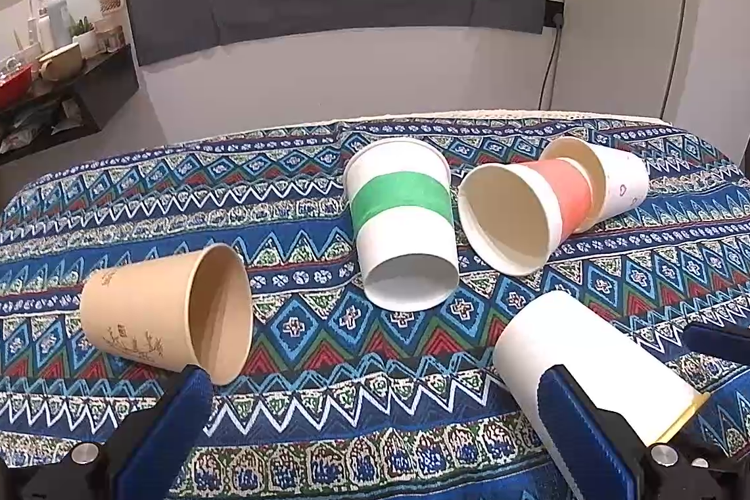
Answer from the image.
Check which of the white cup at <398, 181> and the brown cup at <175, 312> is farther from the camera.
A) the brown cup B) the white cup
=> B
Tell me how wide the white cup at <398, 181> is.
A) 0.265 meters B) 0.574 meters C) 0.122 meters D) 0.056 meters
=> D
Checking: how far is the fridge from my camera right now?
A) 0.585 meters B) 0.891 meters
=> A
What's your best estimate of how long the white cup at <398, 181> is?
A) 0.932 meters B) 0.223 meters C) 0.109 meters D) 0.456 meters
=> C
